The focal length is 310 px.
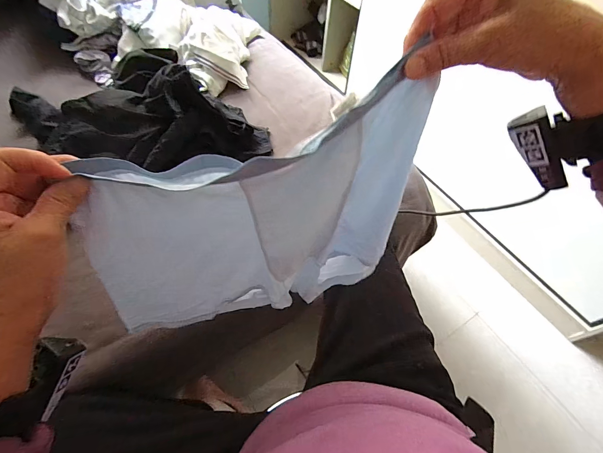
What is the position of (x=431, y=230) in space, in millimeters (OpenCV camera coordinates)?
(332, 11, 785)

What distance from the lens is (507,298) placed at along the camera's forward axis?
115.0 centimetres

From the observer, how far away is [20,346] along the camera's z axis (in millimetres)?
216

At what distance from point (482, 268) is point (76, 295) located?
1284mm

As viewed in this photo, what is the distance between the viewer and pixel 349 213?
35.0 cm

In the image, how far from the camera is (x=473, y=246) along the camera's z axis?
3.983ft

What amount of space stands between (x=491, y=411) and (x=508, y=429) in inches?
2.25

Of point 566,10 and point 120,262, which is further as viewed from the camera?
point 120,262

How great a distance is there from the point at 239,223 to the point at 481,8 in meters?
0.268

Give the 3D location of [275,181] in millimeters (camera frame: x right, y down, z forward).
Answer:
(-25, -43, 298)

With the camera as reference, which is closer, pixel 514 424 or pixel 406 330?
pixel 406 330

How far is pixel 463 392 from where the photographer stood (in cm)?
98.0

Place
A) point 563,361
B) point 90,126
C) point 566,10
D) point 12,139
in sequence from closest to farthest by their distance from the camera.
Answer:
point 566,10 → point 90,126 → point 12,139 → point 563,361

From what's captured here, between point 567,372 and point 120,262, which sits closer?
point 120,262

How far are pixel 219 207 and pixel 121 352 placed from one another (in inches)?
14.88

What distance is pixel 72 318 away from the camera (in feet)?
1.631

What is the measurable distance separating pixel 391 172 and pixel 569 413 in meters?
1.123

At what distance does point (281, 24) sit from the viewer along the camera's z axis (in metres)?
1.796

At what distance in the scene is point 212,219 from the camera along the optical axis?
1.043ft

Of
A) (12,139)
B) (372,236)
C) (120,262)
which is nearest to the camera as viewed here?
(120,262)

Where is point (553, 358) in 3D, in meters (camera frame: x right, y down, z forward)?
(0.851, 0.443, 1.037)

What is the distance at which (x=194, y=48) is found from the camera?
2.849ft

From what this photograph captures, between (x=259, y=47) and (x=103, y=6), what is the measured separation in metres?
0.465
